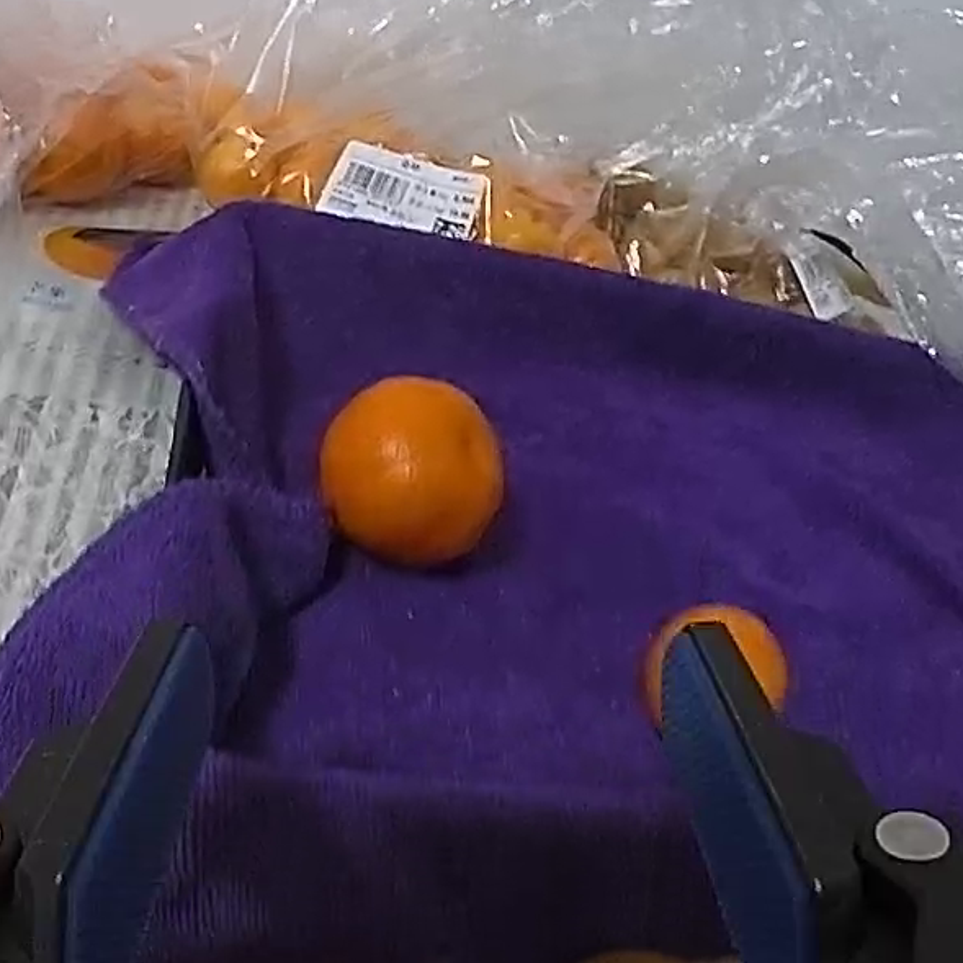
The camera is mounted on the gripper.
width (the small orange @ 412,471): 4.1cm.
3D distance between the purple towel @ 474,847 and the small orange @ 412,471: 8.9cm.
the purple towel-the small orange @ 412,471 closer to camera: The purple towel.
